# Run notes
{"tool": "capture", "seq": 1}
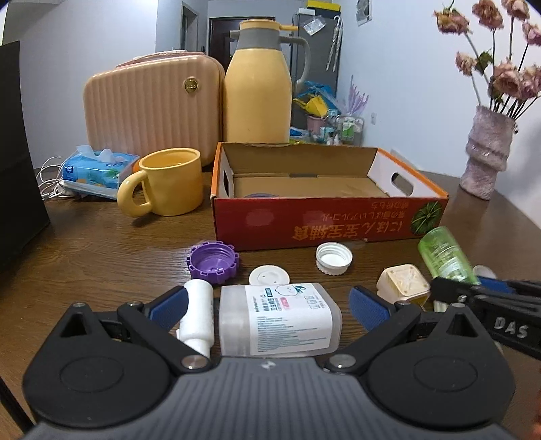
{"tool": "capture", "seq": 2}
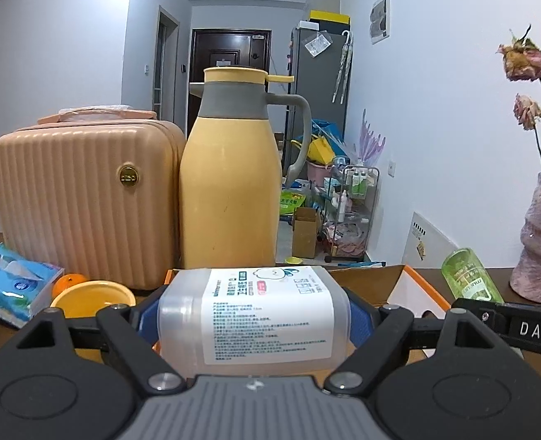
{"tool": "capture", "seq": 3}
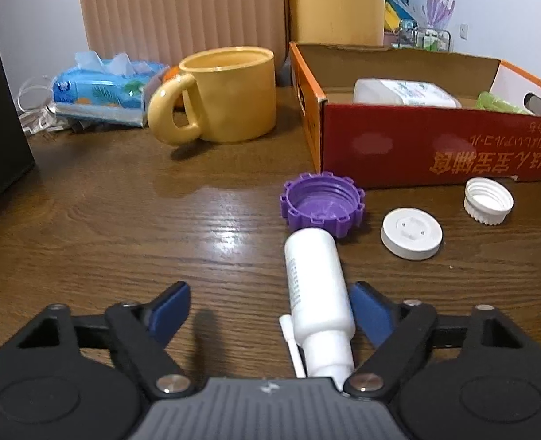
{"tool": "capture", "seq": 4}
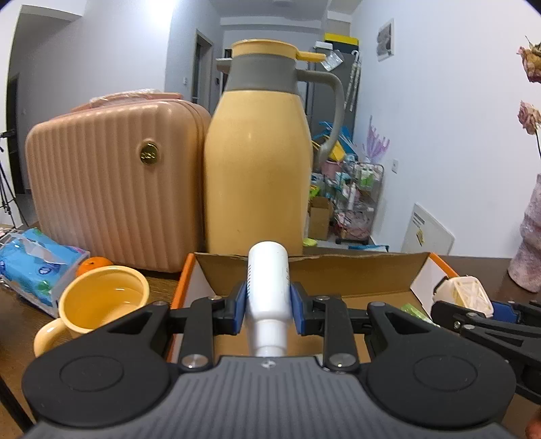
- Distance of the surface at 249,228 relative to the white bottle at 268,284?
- 16.2 centimeters
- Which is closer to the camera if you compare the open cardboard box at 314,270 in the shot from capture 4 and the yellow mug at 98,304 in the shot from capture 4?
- the yellow mug
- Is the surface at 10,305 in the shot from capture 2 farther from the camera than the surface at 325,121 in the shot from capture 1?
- no
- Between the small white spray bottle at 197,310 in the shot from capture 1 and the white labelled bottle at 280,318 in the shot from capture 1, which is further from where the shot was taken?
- the small white spray bottle
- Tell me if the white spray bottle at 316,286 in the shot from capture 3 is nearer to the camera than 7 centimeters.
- no
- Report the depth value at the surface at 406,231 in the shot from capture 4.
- 135.2 centimeters
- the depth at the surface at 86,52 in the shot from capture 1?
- 181.0 centimeters
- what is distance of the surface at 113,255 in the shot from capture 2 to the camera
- 38.6 centimeters
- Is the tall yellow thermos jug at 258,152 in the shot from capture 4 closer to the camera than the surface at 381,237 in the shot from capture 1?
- yes
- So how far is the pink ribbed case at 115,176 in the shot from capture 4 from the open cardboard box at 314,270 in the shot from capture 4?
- 27.6 centimeters
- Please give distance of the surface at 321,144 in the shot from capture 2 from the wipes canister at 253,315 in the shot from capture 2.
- 257.9 centimeters
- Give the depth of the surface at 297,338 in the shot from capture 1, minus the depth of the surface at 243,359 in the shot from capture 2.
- 5.0 centimeters
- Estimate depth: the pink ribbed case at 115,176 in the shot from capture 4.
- 26.9 centimeters
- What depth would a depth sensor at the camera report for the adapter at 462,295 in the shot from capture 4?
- 14.6 centimeters
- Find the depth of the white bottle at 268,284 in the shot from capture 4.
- 14.3 centimeters
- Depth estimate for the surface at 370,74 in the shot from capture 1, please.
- 166.1 centimeters
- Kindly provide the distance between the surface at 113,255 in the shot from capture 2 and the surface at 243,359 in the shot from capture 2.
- 34.8 centimeters
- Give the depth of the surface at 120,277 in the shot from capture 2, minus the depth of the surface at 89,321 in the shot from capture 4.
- 20.0 centimeters
